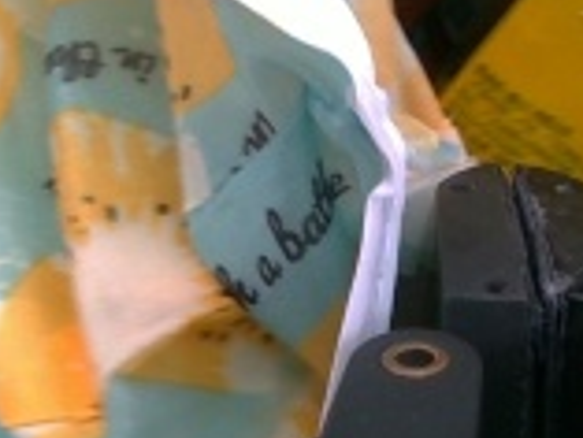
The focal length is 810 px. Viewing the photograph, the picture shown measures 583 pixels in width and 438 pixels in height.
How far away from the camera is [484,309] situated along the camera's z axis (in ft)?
0.246

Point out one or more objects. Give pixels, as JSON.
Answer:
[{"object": "cloth", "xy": [105, 150]}]

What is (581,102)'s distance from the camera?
101mm

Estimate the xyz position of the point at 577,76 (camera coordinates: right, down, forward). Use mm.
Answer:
(38, -19, 102)

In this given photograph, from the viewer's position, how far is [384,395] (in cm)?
6.6

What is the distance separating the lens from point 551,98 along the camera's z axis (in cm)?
9.9

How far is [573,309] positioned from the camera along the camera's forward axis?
7.4 centimetres

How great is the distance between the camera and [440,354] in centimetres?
7.1

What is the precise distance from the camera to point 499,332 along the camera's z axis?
0.246ft

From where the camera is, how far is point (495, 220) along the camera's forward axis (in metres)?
0.088
